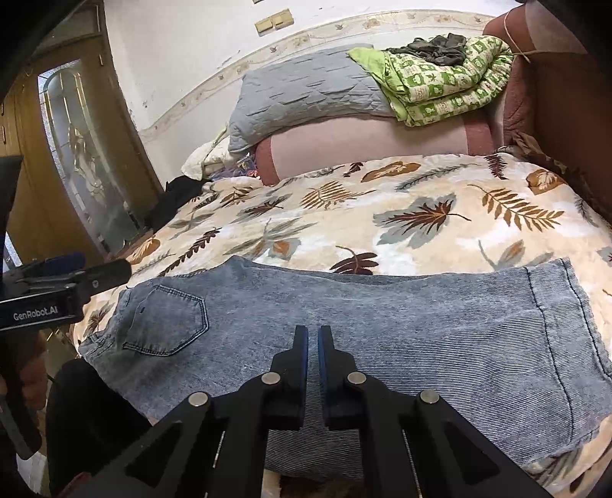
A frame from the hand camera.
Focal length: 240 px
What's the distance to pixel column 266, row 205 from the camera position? Roughly 22.4 inches from the viewpoint.
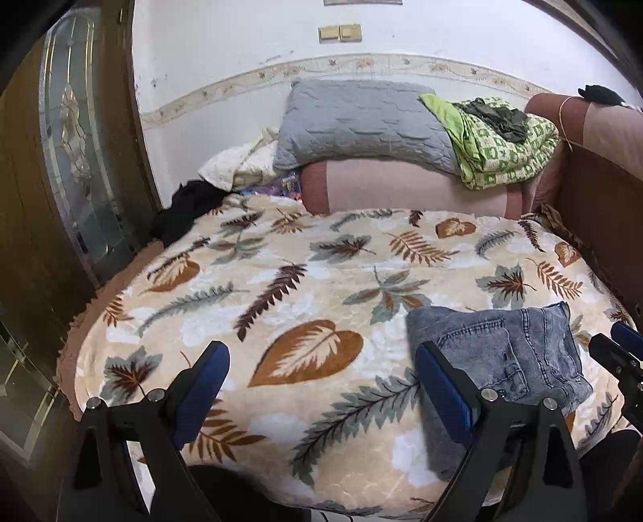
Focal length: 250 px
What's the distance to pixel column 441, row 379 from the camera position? Roughly 3.3 inches from the viewpoint.
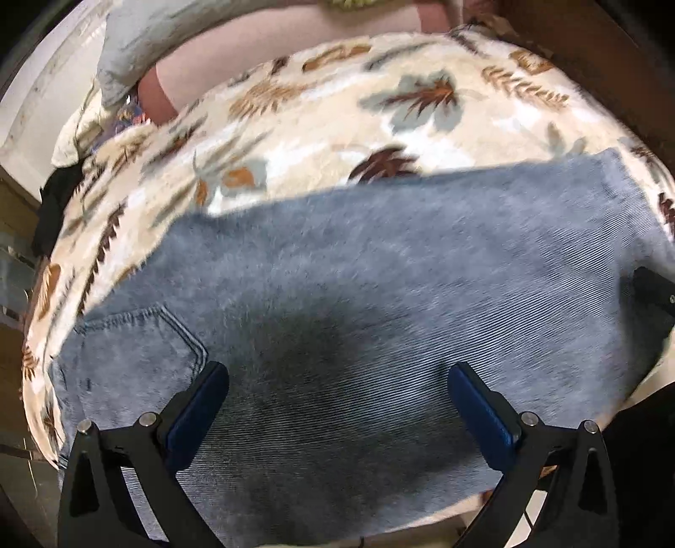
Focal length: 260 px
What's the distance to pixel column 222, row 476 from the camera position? Roughly 4.2 inches from the viewpoint.
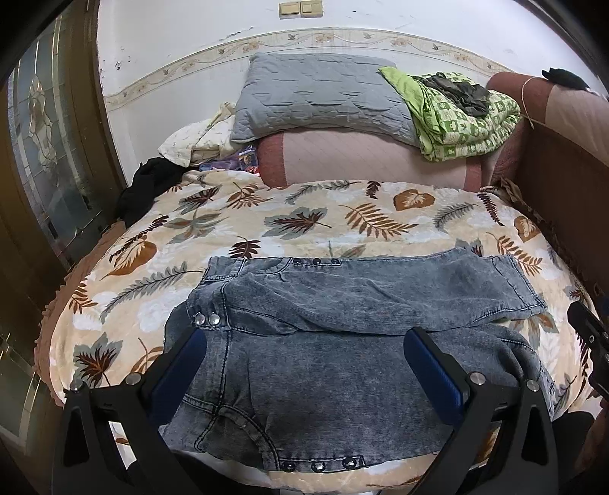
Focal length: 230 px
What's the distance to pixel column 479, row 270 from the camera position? Roughly 13.0 inches from the viewpoint.
